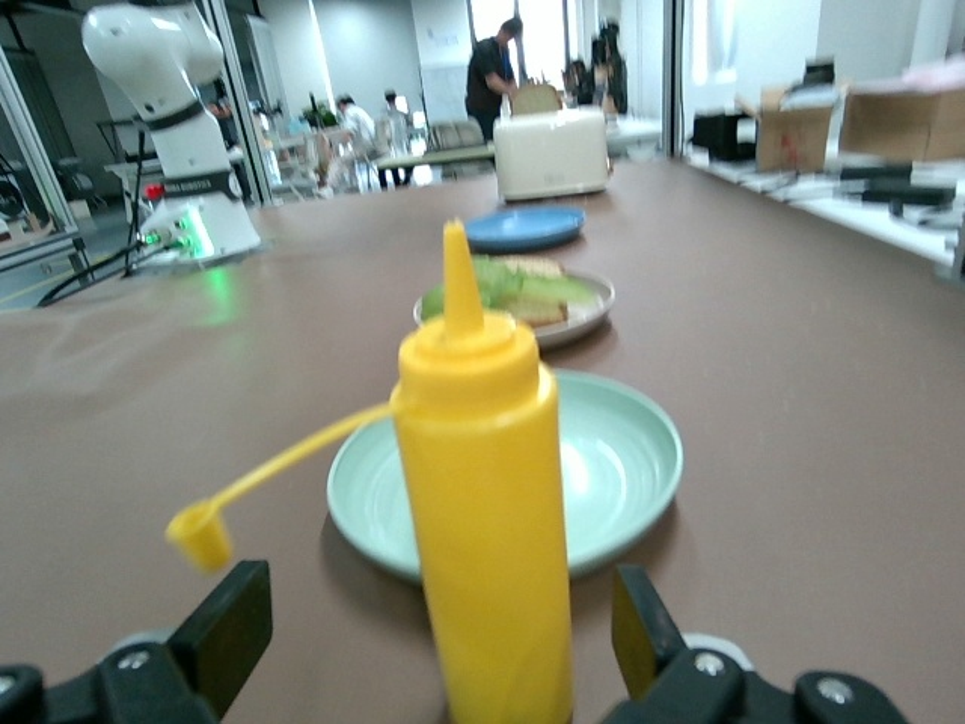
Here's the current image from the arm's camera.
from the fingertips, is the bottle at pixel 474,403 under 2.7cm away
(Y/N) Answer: N
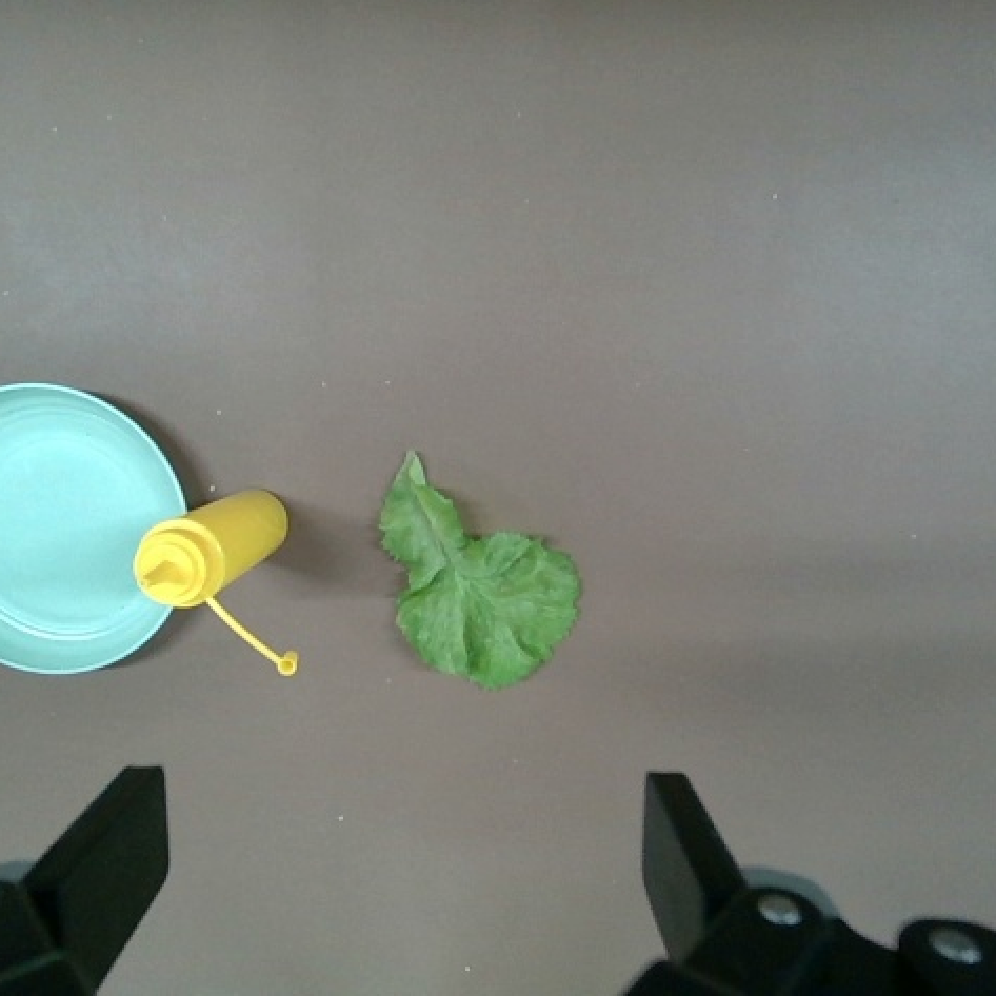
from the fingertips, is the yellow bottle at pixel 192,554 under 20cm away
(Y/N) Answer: N
